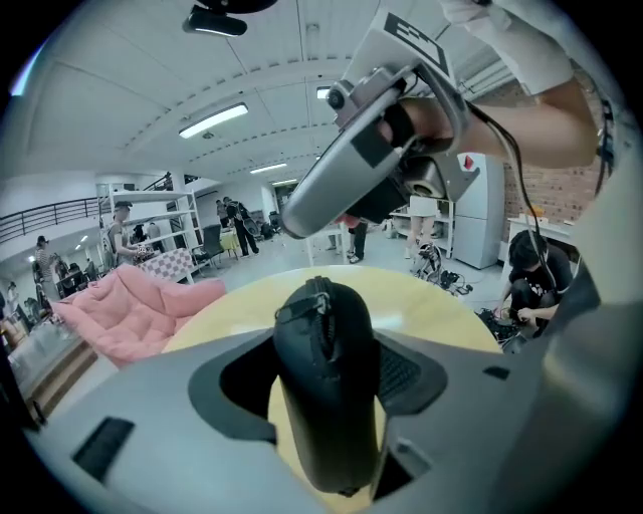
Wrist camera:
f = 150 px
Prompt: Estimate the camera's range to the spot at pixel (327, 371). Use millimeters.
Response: 74

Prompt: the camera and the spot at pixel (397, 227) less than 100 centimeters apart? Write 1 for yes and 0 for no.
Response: 0

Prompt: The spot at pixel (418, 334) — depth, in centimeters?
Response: 20.2

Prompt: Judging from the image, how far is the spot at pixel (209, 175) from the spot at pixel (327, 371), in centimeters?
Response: 597.7

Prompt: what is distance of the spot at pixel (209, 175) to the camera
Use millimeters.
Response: 3953

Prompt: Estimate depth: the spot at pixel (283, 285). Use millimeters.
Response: 427

